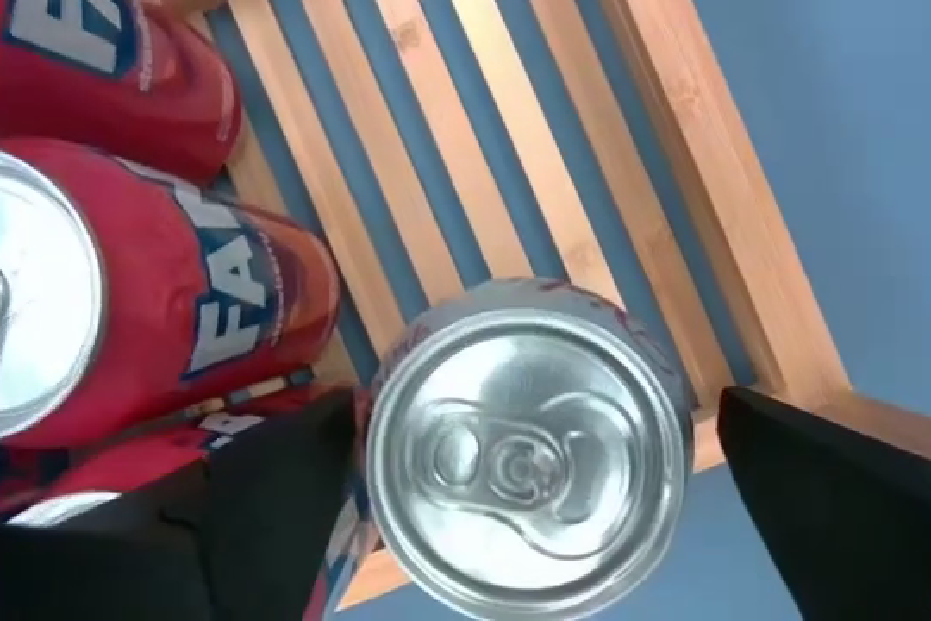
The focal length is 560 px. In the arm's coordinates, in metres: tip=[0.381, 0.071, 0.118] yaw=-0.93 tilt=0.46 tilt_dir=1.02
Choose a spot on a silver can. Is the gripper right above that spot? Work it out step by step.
Silver can: pixel (523, 452)
Spot straight below the gripper: (537, 412)
Error right in the image: about -0.001 m
Error up in the image: about -0.006 m
Image right, in the arm's axes = (cos(yaw), sin(yaw)) = (cos(-0.93), sin(-0.93)) = (0.598, -0.802)
Image up, in the arm's axes = (-sin(yaw), cos(yaw)) = (0.802, 0.598)
Move = error right * image right + error up * image up = -0.001 * (0.598, -0.802) + (-0.006) * (0.802, 0.598) = (-0.005, -0.003) m
Target = tip + move = (0.381, 0.071) + (-0.005, -0.003) = (0.376, 0.068) m
Distance to move = sqrt((-0.005)^2 + (-0.003)^2) = 0.006 m
Lined up (within 0.02 m)? 0.006 < 0.02, so yes
